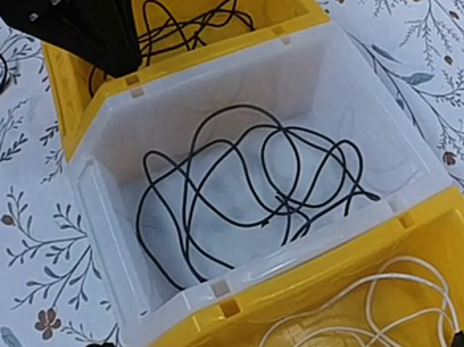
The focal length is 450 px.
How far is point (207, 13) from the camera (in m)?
0.354
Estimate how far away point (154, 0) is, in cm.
32.9
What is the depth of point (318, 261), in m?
0.189
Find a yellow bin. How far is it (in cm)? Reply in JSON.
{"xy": [440, 232], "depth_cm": 21.3}
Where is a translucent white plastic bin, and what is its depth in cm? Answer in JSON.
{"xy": [308, 77], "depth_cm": 28.0}
